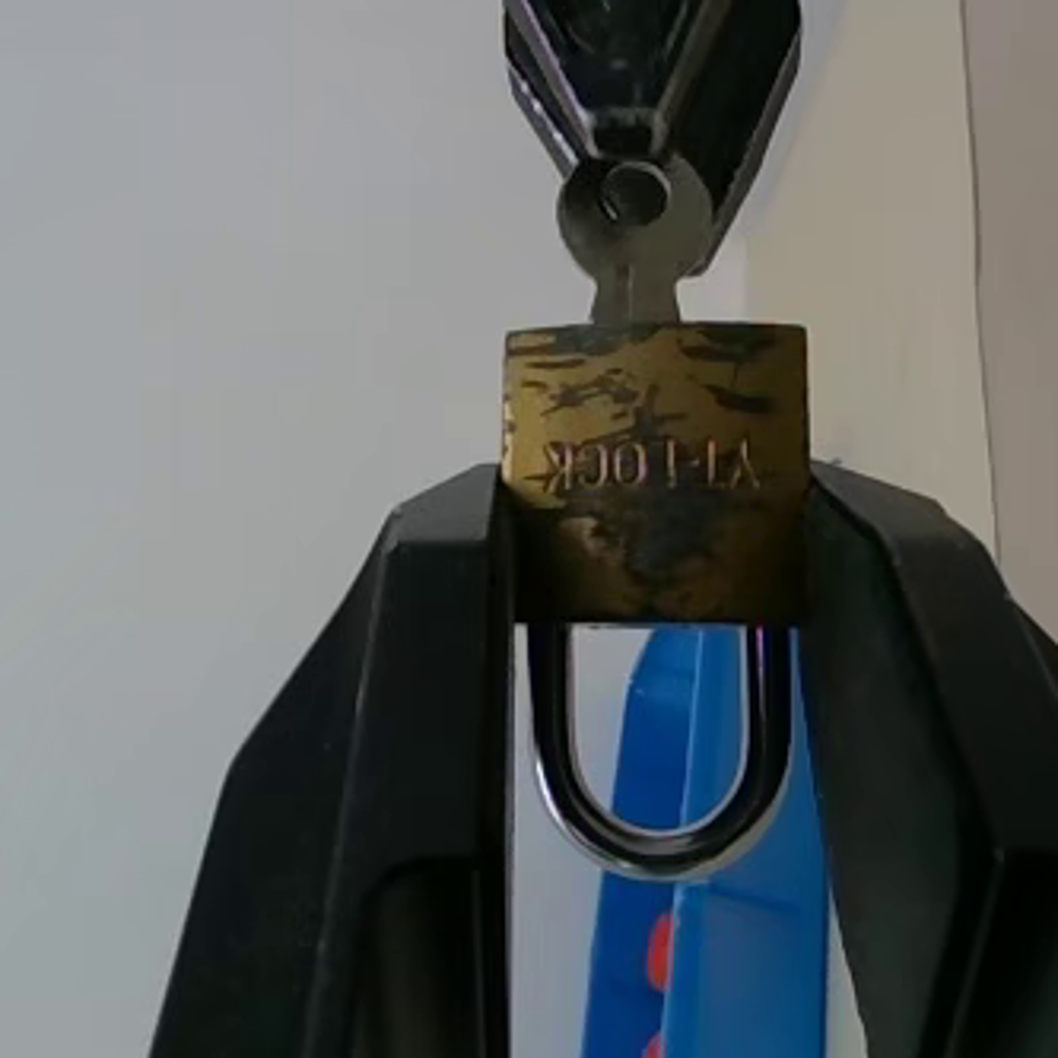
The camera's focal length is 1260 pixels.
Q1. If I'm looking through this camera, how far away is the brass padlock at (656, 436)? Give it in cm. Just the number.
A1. 9

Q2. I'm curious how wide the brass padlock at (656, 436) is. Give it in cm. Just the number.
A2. 2

